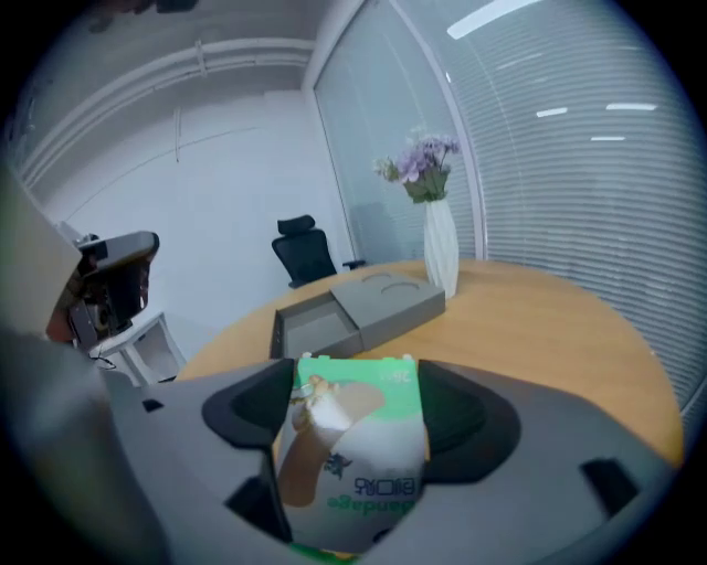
(1) Tell me if the point at (x=397, y=176) is nearer to the camera than 10 centimetres. (yes/no)
Solution: No
(2) For my depth test, please say which of the point at (x=451, y=211) and the open box @ (x=365, y=304) is the farther object.
Solution: The point at (x=451, y=211)
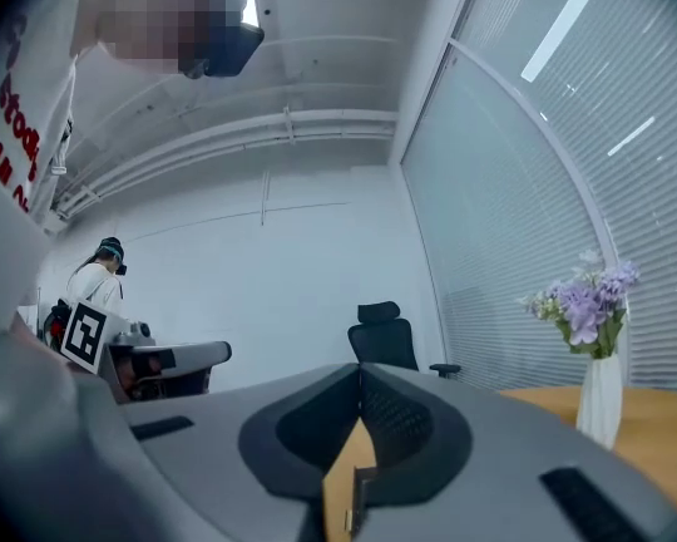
(3) Tell me if the black office chair @ (x=383, y=328) is nearer to the camera than 200 centimetres. (yes/no)
Solution: Yes
